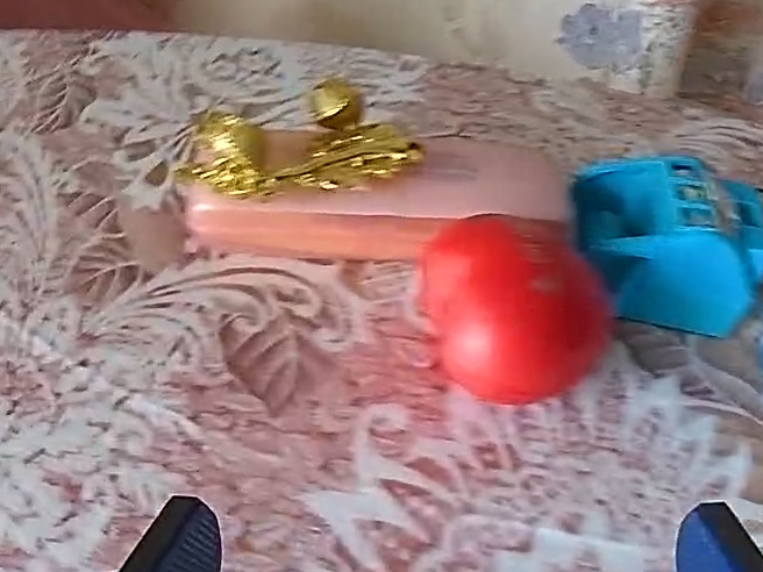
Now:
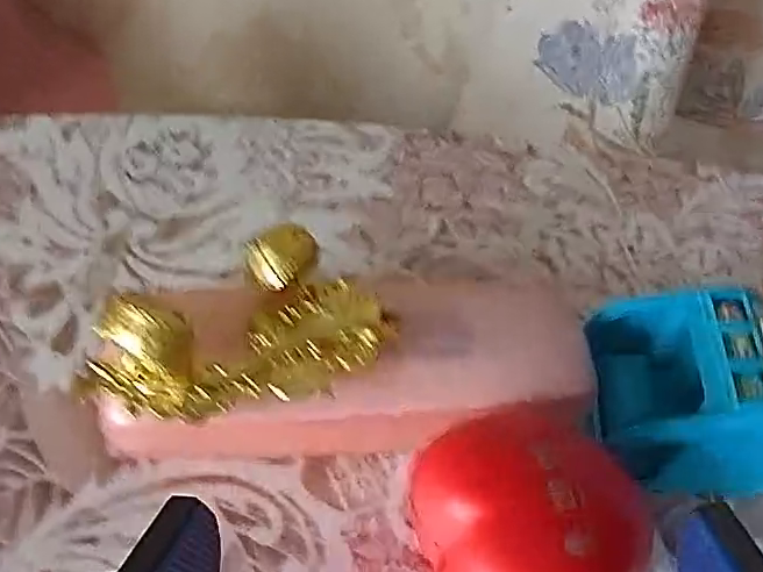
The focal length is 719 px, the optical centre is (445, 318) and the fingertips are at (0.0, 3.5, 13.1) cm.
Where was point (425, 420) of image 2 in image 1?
[437, 221]
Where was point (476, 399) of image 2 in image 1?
[478, 209]
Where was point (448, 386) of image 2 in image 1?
[457, 199]
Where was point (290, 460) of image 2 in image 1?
[331, 261]
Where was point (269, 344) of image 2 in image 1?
[323, 158]
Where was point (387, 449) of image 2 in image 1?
[407, 256]
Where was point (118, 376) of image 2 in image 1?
[205, 169]
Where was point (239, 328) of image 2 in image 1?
[300, 147]
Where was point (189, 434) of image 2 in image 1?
[255, 221]
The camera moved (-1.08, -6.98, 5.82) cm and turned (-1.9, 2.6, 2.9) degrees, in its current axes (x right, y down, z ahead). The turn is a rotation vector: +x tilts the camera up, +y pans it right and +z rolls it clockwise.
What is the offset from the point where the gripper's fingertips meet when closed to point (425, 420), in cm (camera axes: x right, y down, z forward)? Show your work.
Same point in image 1: (437, 221)
Lens distortion: small
Corrected for the turn = (437, 221) rotated by (1.9, -2.6, -2.9) degrees = (399, 198)
Disparity in y = 198 - 420 = -222 px
Pixels from centre = 198 - 318 = -120 px
Depth = (focal length * move down - pixels from centre * move ahead) / disparity = (719 * (-6.98) - (-120) * 5.82) / (-222) = (-5018.62 - (-698.4)) / (-222) = -4320.22 / (-222) = 19.5 cm
Right of the camera = (x - centre x) * depth / focal length = (425 - 445) * 19.5 / 719 = -0.5 cm
Down from the camera = (y - centre y) * depth / focal length = (420 - 318) * 19.5 / 719 = 2.8 cm
Offset = (right, down, depth) - fingertips = (-0.5, 2.8, 19.5) - (0.0, 3.5, 13.1) = (-0.5, -0.7, 6.4) cm
Between the fingers? no
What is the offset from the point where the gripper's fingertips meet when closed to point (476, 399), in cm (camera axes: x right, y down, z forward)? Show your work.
Same point in image 1: (478, 209)
Lens distortion: small
Corrected for the turn = (478, 209) rotated by (1.9, -2.6, -2.9) degrees = (439, 184)
Disparity in y = 184 - 399 = -215 px
Pixels from centre = 184 - 318 = -134 px
Depth = (focal length * move down - pixels from centre * move ahead) / disparity = (719 * (-6.98) - (-134) * 5.82) / (-215) = (-5018.62 - (-779.88)) / (-215) = -4238.74 / (-215) = 19.7 cm
Right of the camera = (x - centre x) * depth / focal length = (476 - 445) * 19.7 / 719 = 0.8 cm
Down from the camera = (y - centre y) * depth / focal length = (399 - 318) * 19.7 / 719 = 2.2 cm
Offset = (right, down, depth) - fingertips = (0.8, 2.2, 19.7) - (0.0, 3.5, 13.1) = (0.8, -1.3, 6.6) cm
Between the fingers? no
